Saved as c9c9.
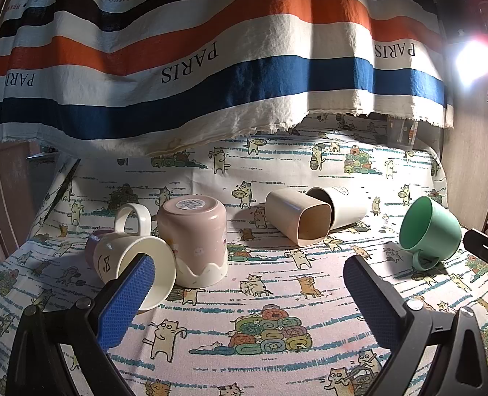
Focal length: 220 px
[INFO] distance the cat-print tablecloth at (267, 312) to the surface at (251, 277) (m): 0.062
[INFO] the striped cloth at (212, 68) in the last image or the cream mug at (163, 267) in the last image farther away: striped cloth
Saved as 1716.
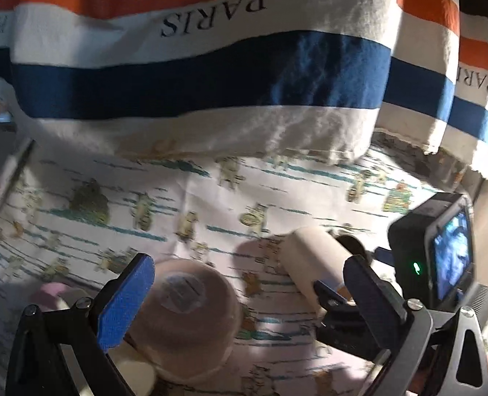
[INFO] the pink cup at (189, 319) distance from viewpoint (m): 0.119
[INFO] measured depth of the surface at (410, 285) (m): 0.099
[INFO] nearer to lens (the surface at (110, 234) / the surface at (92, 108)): surface at (92, 108)
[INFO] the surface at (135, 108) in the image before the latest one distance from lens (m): 0.341
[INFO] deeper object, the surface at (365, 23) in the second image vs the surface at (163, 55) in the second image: surface at (163, 55) in the second image
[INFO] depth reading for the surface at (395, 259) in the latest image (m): 0.109
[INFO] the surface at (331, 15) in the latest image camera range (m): 0.127
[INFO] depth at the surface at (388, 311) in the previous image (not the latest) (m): 0.062
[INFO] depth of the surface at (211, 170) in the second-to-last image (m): 0.427
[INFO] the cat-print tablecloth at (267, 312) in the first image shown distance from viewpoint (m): 0.213
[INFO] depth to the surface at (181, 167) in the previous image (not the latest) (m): 0.420
